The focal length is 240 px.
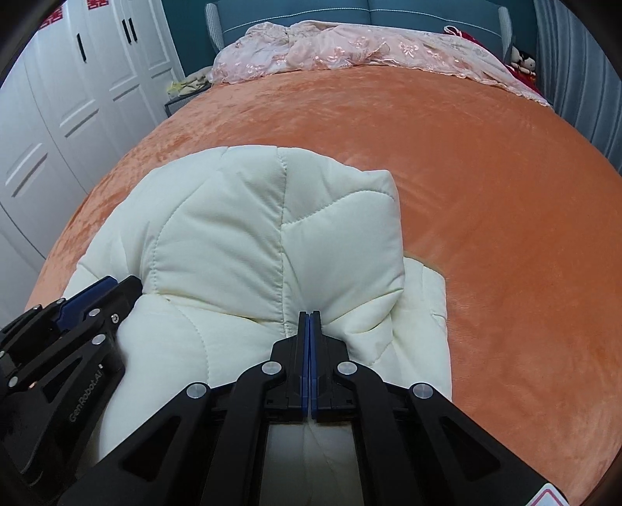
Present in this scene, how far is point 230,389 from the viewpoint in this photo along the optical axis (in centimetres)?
7.0

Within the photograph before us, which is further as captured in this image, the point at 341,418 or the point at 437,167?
the point at 437,167

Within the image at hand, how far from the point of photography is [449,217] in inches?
7.74

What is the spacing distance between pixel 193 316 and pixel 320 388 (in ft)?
0.243

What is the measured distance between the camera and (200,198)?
0.114 metres

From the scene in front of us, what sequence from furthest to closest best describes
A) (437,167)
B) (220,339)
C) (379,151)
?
(379,151)
(437,167)
(220,339)

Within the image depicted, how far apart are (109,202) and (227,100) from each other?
0.508 meters

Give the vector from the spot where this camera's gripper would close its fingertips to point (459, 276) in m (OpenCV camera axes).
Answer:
(0.110, -0.025, 0.031)

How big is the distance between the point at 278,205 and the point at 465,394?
157 millimetres

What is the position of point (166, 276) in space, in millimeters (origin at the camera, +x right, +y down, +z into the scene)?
(-79, 8, 113)

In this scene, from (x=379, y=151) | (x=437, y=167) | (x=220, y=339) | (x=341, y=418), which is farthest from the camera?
(x=379, y=151)

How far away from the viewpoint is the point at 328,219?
11.1cm

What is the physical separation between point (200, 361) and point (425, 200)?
8.87 inches

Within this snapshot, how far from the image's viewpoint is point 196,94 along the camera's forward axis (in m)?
1.135

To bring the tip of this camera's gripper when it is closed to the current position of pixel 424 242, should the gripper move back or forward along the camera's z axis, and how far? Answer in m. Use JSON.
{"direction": "forward", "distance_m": 0.055}

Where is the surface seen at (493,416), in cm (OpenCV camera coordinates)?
(11.3, 9.7, 9.6)

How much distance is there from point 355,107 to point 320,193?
0.392 m

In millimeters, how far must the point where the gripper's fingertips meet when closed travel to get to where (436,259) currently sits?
113

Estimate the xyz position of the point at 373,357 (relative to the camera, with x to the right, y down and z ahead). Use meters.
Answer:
(0.027, 0.042, 0.099)

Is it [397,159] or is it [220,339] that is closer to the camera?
[220,339]

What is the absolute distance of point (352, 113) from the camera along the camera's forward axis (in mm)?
372

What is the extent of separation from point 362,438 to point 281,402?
0.091ft

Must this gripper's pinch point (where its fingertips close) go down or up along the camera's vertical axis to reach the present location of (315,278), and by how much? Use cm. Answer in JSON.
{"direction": "up", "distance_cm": 2.9}

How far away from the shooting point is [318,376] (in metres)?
0.075

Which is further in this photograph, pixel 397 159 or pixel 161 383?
pixel 397 159

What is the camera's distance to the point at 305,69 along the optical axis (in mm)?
759

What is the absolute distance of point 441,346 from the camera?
0.341 ft
